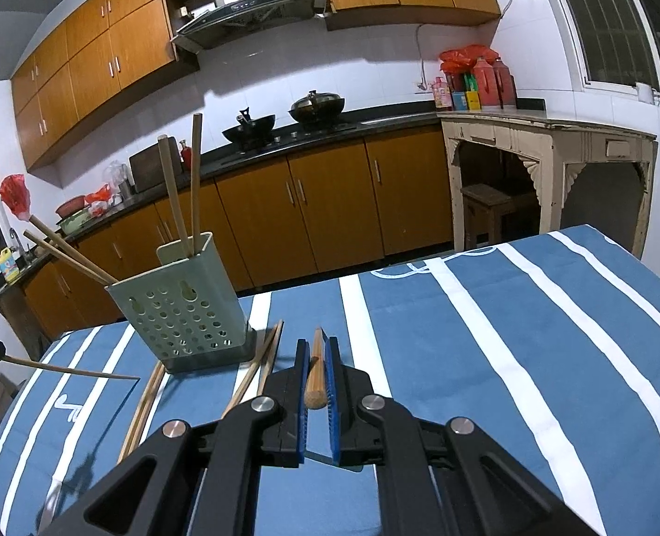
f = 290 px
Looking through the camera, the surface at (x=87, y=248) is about 54.9 inches away.
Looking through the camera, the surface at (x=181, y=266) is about 9.6 inches away.
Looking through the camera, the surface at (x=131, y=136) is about 63.4 inches away.
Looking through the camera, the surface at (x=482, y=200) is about 41.2 inches away.
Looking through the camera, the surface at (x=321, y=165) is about 52.2 inches away.
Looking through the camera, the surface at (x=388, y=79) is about 63.0 inches away.
